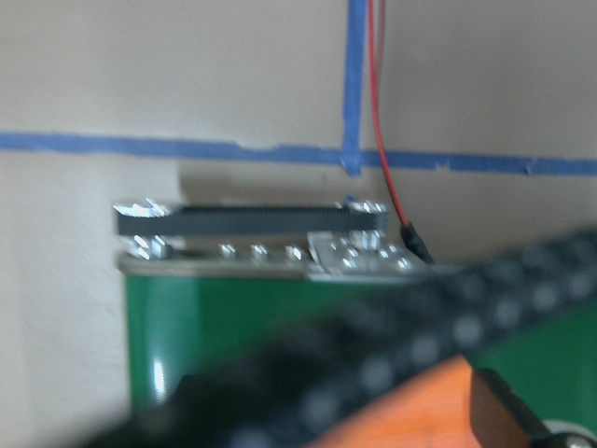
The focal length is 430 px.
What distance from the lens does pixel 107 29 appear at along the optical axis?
0.23 metres

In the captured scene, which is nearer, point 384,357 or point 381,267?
point 384,357

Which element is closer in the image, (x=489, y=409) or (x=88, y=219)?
(x=489, y=409)

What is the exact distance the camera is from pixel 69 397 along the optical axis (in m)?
0.26

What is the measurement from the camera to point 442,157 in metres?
0.25

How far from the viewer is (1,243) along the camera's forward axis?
0.800ft

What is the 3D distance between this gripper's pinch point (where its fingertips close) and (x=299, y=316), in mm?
35

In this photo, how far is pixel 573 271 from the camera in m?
0.19

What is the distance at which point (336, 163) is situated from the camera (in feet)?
0.80

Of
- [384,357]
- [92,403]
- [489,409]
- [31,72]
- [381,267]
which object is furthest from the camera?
[92,403]

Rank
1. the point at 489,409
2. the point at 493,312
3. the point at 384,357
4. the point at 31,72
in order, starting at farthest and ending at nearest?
the point at 31,72 > the point at 493,312 > the point at 384,357 > the point at 489,409

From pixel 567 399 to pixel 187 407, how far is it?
179 mm

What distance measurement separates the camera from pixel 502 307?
0.17 m

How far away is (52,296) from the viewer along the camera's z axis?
0.25 meters

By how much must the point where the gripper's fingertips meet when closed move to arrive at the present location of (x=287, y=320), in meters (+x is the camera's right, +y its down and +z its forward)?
(-0.018, -0.016, 0.028)

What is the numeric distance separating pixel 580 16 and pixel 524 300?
16.9 cm

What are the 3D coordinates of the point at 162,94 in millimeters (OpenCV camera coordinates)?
(-74, -71, 233)

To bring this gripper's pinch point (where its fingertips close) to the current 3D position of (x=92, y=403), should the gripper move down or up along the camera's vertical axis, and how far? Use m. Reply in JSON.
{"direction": "down", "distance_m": 0.052}

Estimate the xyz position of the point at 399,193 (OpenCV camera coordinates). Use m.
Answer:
(0.057, -0.019, 0.250)

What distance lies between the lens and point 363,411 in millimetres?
145

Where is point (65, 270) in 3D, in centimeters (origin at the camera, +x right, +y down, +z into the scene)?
(-13.5, 2.6, 24.9)

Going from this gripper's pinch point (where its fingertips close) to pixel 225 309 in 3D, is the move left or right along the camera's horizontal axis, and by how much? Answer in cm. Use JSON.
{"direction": "left", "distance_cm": 4.5}

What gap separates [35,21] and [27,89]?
1.38 inches

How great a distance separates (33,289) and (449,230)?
0.804 ft

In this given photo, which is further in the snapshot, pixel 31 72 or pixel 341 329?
pixel 31 72

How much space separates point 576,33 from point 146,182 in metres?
0.25

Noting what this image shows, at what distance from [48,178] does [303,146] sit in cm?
14.2
